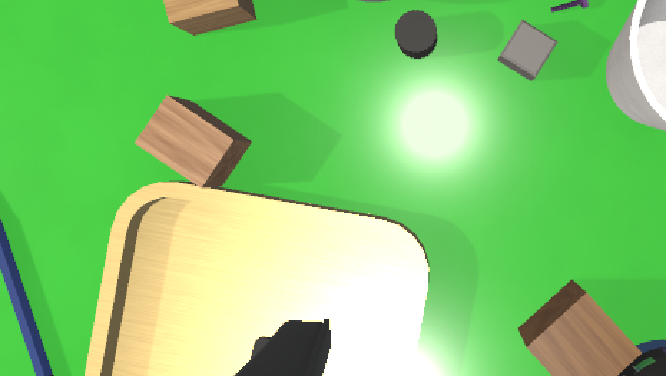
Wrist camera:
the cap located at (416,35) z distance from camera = 13.9 inches
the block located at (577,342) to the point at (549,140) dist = 4.1 inches
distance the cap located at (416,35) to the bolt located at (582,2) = 3.6 inches
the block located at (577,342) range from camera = 13.0 inches
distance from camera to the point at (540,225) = 14.6 inches
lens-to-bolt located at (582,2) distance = 14.1 inches
